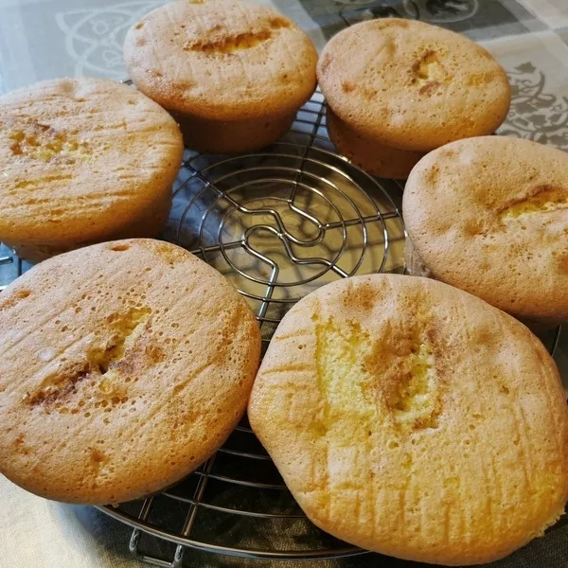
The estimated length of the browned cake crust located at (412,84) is 97 mm.
